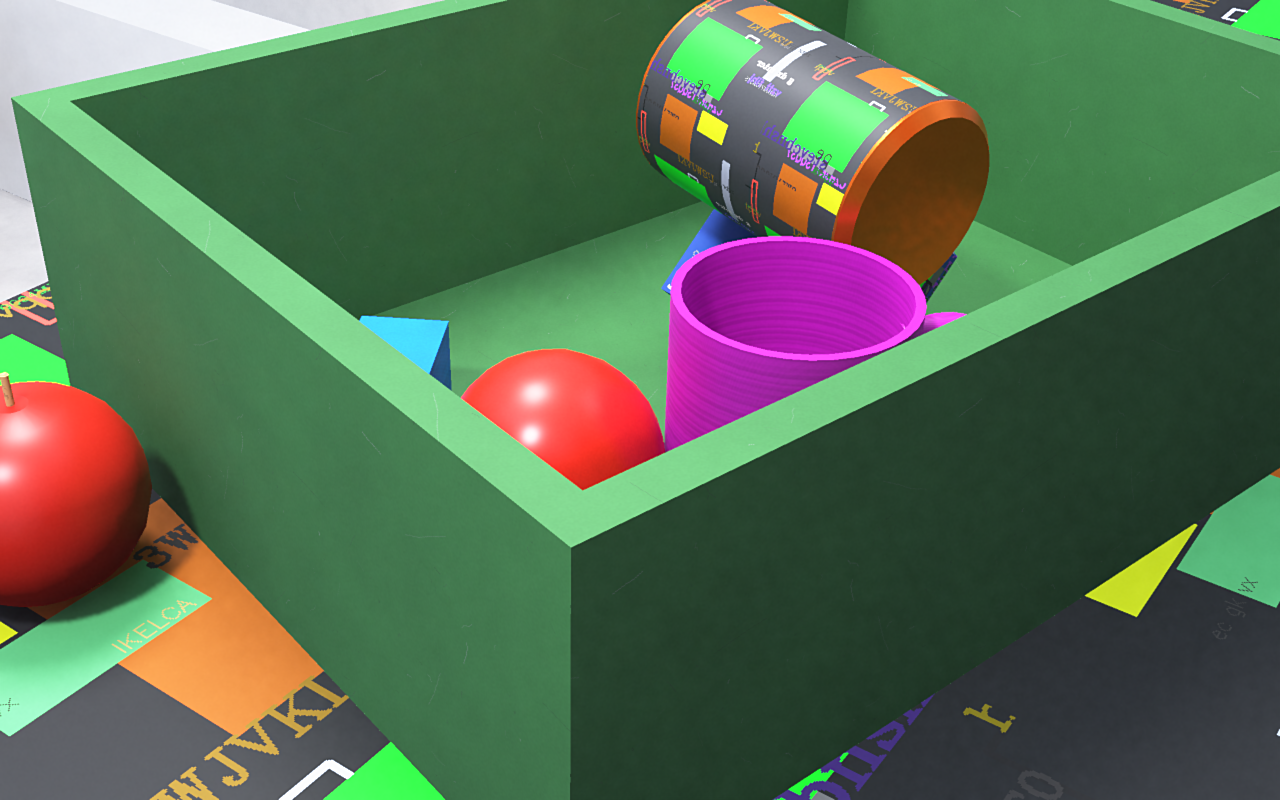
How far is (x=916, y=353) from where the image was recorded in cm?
38.4

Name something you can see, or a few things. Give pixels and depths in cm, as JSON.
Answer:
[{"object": "can", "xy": [811, 136], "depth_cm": 50.2}]

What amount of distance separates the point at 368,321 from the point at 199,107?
0.094 metres

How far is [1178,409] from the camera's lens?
47.8cm

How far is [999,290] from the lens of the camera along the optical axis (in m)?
0.658

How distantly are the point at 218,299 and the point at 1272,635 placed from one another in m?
0.332

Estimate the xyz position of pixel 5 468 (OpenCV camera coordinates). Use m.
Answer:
(-0.180, 0.019, 0.439)

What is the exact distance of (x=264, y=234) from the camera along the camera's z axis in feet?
1.890

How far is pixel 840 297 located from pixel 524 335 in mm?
164

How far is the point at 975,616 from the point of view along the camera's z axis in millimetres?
450

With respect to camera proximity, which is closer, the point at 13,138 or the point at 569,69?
the point at 569,69

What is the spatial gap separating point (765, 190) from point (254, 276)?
184 mm

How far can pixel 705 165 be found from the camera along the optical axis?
0.537m

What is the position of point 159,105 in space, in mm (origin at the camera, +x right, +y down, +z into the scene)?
(-164, -100, 526)

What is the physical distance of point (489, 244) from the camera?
65.0 cm

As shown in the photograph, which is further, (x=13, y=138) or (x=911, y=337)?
(x=13, y=138)

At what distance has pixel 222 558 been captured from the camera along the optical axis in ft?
1.623

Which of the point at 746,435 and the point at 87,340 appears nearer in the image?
the point at 746,435
